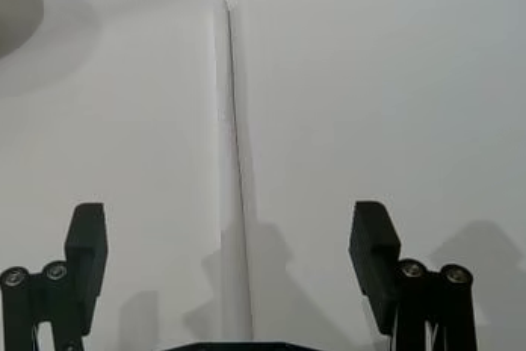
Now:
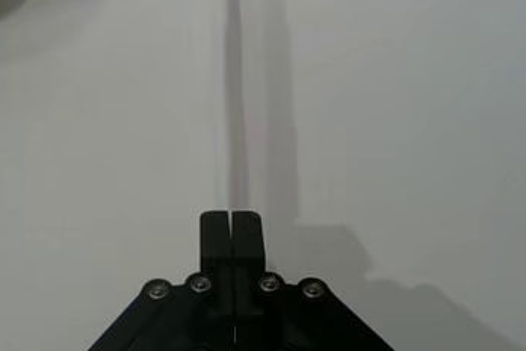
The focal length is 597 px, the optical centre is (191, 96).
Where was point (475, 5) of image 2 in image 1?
[454, 22]
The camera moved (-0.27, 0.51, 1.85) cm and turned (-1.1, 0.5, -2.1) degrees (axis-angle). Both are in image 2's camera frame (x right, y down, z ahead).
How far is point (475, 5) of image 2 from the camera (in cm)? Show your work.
In image 1: (454, 22)
Lens distortion: small
Corrected for the turn = (454, 22) rotated by (1.1, -0.5, 2.1) degrees = (451, 20)
Disparity in x = 451 - 475 = -24 px
Pixels from centre = 451 - 191 = 260 px
Depth = (focal length * move right - pixels from centre * move ahead) / disparity = (597 * (-0.27) - 260 * 1.85) / (-24) = (-161.19 - 481) / (-24) = -642.19 / (-24) = 26.8 cm
